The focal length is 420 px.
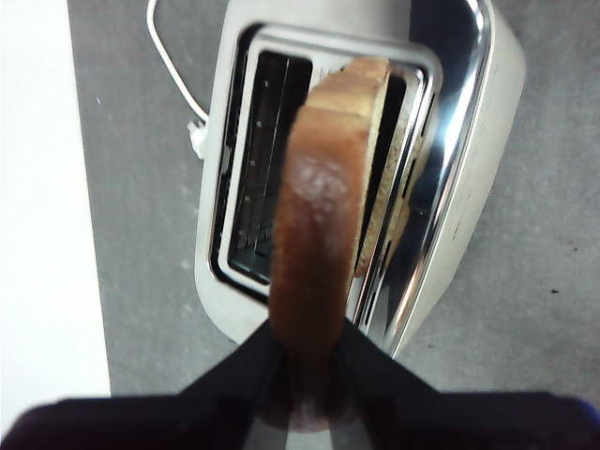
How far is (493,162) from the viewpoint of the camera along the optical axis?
1.023 ft

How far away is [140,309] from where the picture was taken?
663 mm

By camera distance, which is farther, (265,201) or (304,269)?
(265,201)

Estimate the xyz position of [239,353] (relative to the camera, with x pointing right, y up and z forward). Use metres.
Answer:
(-0.015, -0.028, 0.094)

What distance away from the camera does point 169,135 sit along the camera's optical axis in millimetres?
543

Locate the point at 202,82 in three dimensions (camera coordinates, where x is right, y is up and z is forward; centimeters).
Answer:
(-12.0, 16.5, 49.1)

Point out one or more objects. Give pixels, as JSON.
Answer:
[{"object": "toaster", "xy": [469, 187]}]

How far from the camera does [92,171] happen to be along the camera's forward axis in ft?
2.112

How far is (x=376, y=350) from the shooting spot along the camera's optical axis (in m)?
0.095

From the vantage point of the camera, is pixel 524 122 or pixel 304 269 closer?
pixel 304 269

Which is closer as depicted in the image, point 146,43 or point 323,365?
point 323,365

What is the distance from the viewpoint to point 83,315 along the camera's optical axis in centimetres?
68.9

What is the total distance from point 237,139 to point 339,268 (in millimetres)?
194

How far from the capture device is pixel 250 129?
26.1cm

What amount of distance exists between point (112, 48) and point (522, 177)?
517 millimetres

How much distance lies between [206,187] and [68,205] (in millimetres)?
457

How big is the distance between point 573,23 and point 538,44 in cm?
2.5

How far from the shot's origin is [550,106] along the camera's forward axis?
326 millimetres
